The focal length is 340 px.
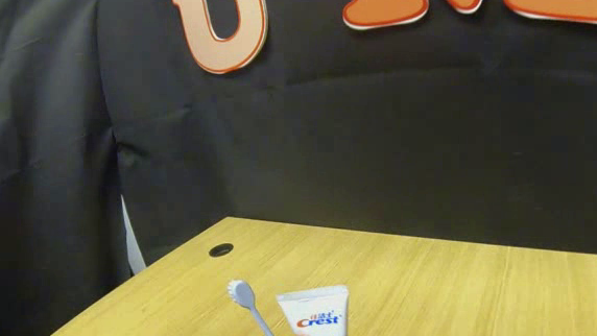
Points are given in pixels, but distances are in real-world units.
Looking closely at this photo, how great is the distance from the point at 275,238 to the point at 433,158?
0.353 metres

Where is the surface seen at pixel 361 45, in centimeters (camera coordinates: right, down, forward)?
(8.0, -20.6, 45.5)

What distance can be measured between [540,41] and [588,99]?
0.328 feet

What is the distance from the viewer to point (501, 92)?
14.27 inches

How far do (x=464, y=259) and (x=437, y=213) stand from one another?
93 mm

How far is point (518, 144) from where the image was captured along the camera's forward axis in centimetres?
37.1

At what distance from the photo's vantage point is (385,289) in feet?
1.369

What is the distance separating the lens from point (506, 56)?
1.116ft

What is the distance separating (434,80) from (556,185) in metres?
0.231

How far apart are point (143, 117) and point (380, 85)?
2.170 feet

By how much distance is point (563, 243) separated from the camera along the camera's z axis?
14.48 inches

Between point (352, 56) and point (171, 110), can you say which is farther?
point (171, 110)

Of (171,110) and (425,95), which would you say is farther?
(171,110)

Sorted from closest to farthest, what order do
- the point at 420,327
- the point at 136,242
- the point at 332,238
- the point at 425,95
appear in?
the point at 420,327 → the point at 425,95 → the point at 332,238 → the point at 136,242

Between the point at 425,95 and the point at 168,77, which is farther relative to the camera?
the point at 168,77

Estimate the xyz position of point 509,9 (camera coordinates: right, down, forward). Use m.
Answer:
(0.233, -0.241, 0.309)

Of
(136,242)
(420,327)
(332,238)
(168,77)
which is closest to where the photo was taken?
(420,327)

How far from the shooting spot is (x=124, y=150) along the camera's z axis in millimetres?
968

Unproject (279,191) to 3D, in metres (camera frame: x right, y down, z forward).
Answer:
(-0.039, 0.052, 0.670)

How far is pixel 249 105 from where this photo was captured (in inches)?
24.79

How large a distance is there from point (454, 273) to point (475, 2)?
423mm

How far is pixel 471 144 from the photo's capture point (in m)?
0.413

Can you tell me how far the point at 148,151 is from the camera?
885 mm
